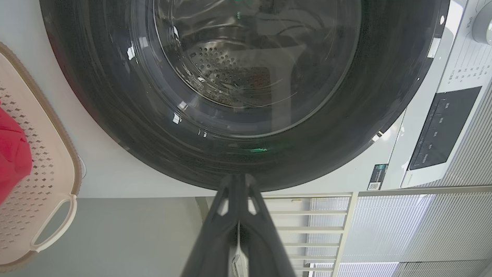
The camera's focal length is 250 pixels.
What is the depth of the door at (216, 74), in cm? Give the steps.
True size ~ 48.5 cm
Edges: (64, 74), (425, 74)
Size in the image = 425 - 64 = 361 px
Depth = focal length * true size / size in the image = 250 * 48.5 / 361 = 33.6 cm
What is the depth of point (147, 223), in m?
1.057
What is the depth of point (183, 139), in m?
0.417
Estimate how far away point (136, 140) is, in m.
0.407
